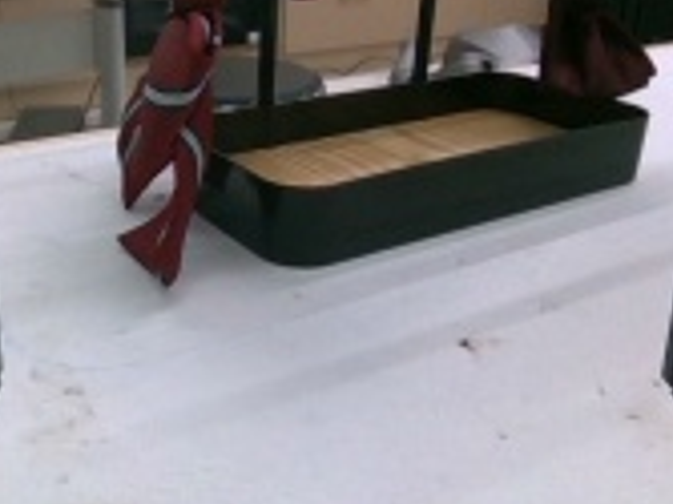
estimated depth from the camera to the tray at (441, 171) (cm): 32.5
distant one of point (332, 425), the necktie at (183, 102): necktie at (183, 102)
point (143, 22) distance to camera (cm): 272.9
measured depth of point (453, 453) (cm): 22.1
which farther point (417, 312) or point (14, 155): point (14, 155)
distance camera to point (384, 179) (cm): 30.9
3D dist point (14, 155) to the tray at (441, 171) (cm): 20.6
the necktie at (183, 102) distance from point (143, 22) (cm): 262.4
